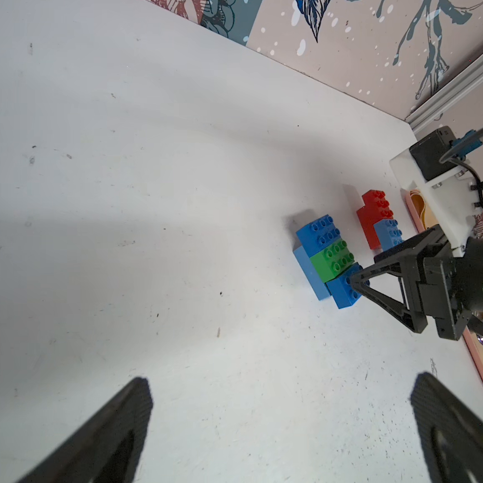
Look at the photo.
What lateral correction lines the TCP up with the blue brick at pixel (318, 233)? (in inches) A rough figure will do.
For the blue brick at pixel (318, 233): 2in to the right.
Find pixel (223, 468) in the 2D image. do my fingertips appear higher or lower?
The fingertips are higher in the 2D image.
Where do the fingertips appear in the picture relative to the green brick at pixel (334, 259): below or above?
The fingertips appear below the green brick at pixel (334, 259) in the picture.
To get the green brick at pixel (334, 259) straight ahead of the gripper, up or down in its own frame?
In the end effector's frame, pointing straight at the green brick at pixel (334, 259) requires the gripper to move down.
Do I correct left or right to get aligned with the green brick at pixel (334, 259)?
That's right.
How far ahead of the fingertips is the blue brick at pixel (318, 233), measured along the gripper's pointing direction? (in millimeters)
223mm in the pointing direction.
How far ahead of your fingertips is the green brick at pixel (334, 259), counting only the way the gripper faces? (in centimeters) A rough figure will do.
Roughly 21cm.
